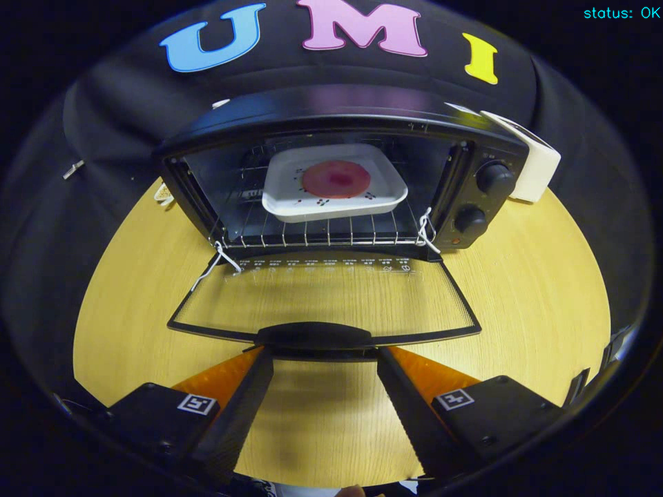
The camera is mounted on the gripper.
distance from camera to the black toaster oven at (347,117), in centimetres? 10.5
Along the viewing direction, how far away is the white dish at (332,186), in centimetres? 27.4
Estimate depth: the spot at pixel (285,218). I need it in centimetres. 23.7
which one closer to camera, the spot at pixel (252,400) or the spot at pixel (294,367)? spot at pixel (252,400)
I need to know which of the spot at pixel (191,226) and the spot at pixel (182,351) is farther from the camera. spot at pixel (191,226)
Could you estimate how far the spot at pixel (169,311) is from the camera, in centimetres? 19.9
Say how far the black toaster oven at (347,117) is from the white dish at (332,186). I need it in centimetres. 16.9
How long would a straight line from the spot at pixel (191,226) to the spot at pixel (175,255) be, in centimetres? 6.0
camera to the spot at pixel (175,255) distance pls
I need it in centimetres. 25.2
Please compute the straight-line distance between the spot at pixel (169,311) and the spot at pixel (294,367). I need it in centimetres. 16.6
